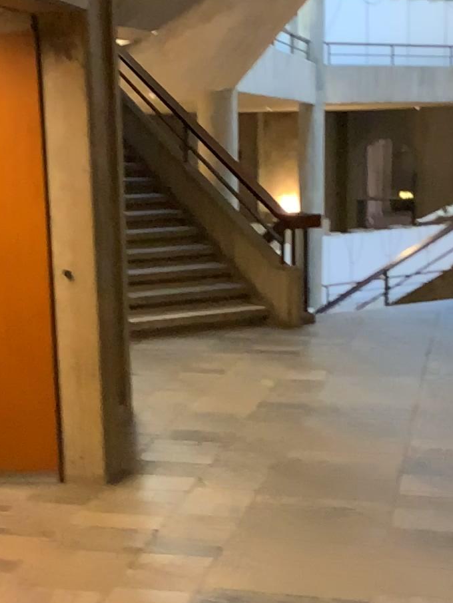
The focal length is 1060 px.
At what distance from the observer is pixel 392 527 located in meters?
4.17

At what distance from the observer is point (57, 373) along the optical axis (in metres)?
4.77

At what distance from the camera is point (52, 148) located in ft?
15.1

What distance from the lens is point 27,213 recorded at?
4689 millimetres

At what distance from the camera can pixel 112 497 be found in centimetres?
458

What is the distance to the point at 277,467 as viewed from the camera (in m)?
4.89

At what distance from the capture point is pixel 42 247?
4700 millimetres
